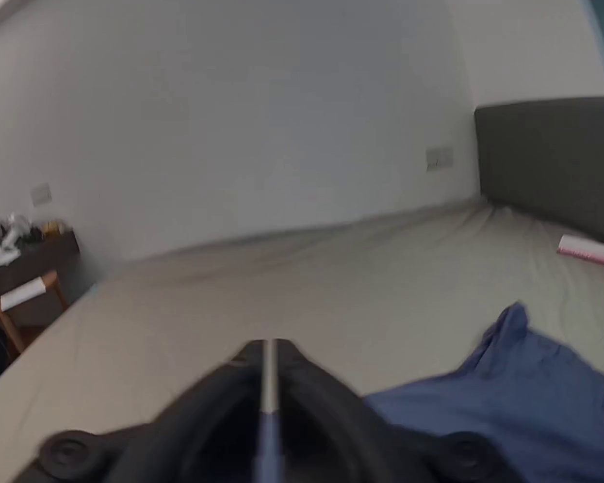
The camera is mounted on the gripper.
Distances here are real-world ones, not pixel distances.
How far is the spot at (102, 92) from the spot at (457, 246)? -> About 1.697 m
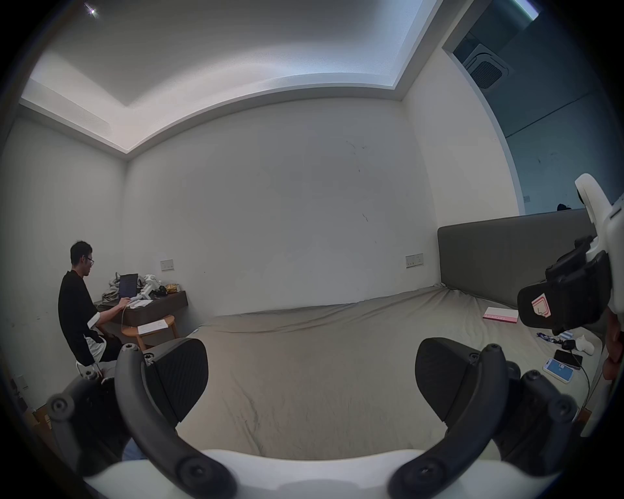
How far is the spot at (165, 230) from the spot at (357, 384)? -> About 1.869 m
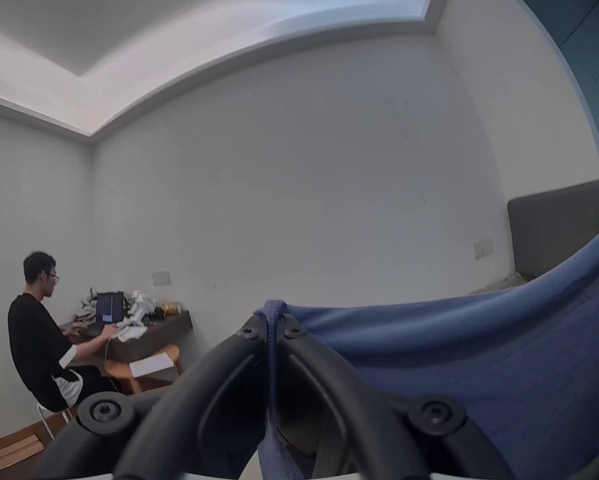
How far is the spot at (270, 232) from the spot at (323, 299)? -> About 0.507 m
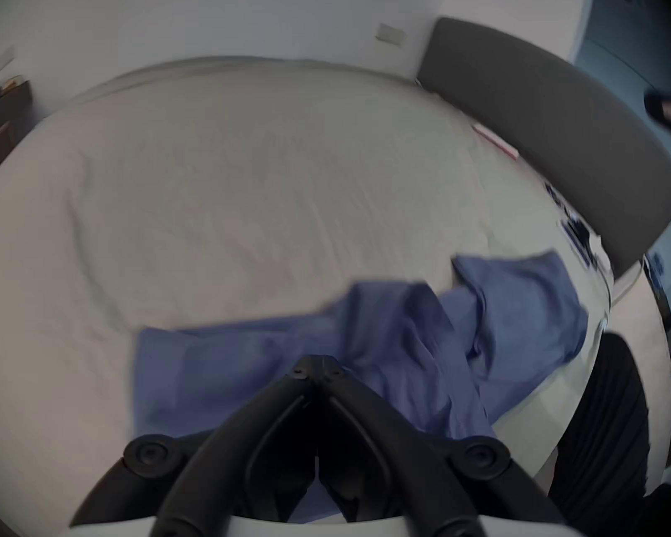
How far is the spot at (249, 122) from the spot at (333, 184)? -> About 0.220 m
